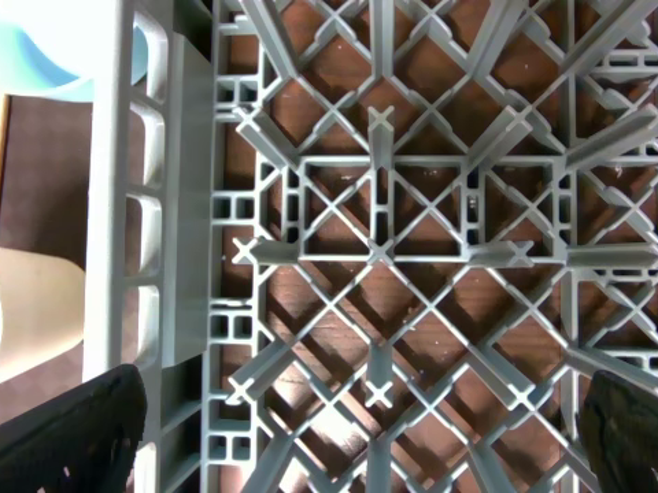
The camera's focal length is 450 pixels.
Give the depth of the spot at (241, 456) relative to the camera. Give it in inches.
About 9.9 inches
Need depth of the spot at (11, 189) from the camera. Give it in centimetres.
About 28.5 centimetres
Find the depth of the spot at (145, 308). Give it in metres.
About 0.210 metres
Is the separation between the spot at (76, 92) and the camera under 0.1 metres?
No
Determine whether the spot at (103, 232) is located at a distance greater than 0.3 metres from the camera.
No
